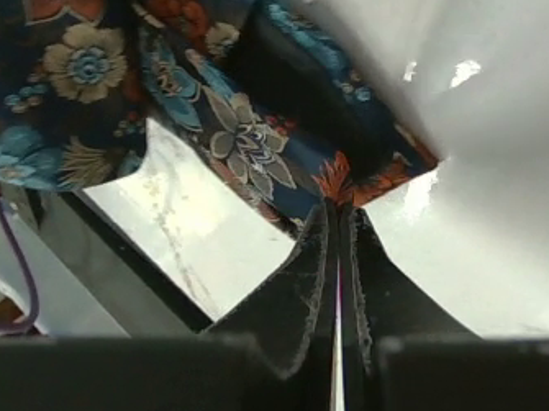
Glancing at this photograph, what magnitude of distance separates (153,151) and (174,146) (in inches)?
0.94

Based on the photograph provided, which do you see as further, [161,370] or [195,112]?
[195,112]

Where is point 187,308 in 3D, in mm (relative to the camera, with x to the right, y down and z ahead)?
(-48, 57, 376)

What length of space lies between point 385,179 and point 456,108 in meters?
0.029

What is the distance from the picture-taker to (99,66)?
0.644 ft

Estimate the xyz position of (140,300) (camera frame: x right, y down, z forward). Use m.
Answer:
(-0.084, 0.059, 0.428)

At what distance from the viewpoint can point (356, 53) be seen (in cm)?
14.5

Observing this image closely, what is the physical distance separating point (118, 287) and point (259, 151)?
294 millimetres

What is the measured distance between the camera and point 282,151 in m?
0.169

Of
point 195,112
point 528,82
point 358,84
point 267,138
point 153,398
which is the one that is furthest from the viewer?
point 195,112

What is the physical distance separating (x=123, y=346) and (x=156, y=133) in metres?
0.229

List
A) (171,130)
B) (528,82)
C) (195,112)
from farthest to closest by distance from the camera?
(171,130) → (195,112) → (528,82)

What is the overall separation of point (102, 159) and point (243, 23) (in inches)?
2.77

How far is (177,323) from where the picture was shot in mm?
397

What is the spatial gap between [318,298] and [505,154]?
60 mm

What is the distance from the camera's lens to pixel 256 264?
10.37 inches

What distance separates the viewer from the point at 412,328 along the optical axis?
0.081m

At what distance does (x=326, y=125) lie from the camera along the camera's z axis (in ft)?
0.521

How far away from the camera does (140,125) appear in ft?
0.696

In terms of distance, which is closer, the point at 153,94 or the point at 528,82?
the point at 528,82

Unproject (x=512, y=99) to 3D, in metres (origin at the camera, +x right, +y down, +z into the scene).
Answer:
(0.046, -0.021, 0.120)

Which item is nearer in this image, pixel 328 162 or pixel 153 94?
pixel 328 162

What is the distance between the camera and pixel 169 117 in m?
0.209
